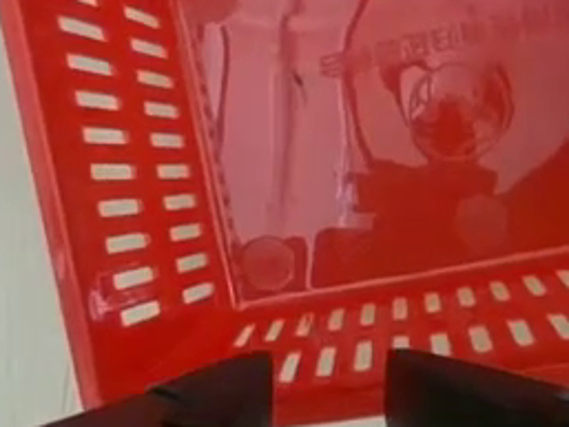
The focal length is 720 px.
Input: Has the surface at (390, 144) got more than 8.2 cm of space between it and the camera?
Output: Yes
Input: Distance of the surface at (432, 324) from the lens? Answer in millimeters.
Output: About 154 mm
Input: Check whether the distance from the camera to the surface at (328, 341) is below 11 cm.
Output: No
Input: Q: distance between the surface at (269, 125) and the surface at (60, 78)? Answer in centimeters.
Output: About 5.7 cm
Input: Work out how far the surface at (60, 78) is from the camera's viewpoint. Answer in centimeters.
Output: About 13.5 cm
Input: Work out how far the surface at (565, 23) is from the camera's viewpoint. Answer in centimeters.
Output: About 17.0 cm
